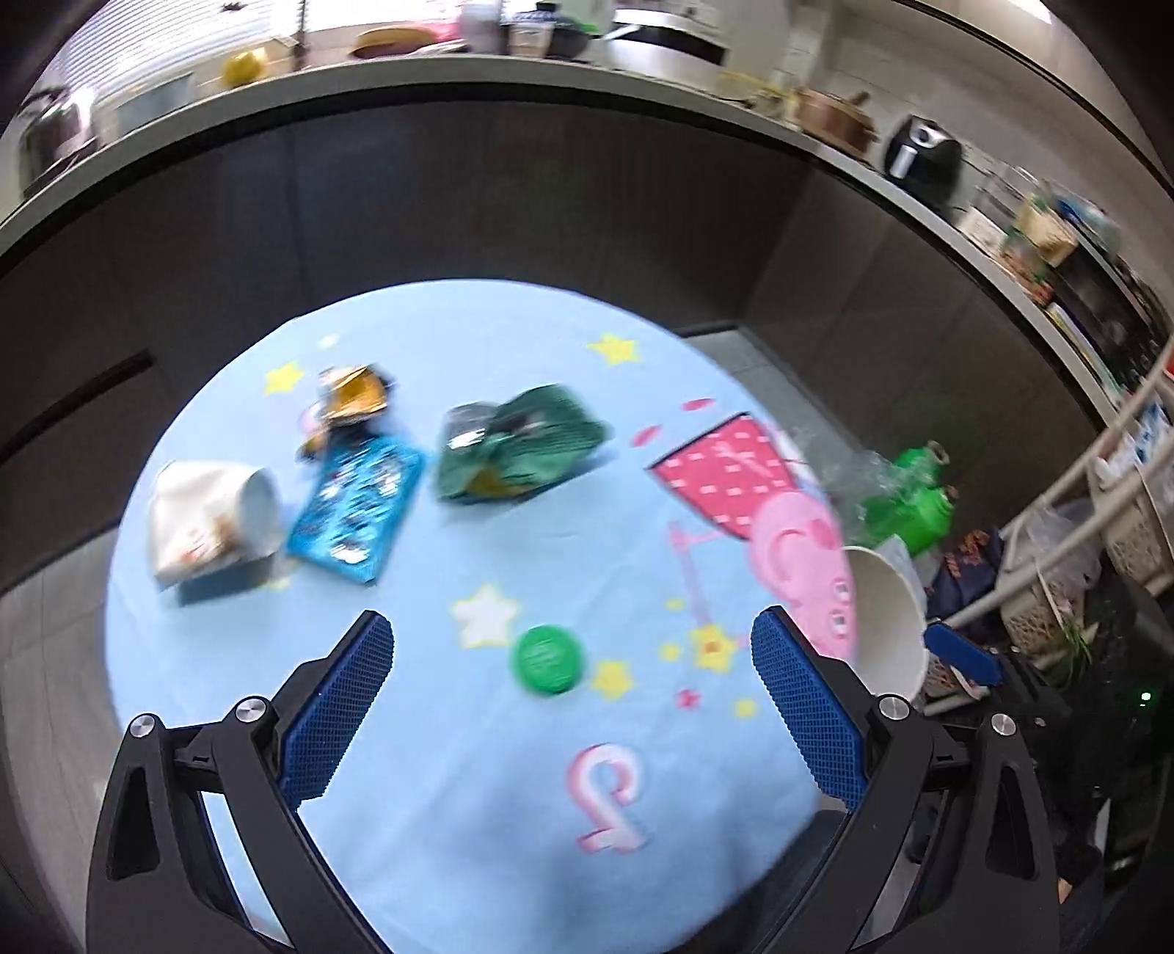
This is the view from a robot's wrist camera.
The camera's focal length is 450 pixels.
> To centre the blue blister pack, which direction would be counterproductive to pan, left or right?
Right
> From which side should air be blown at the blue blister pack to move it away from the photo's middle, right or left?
Right
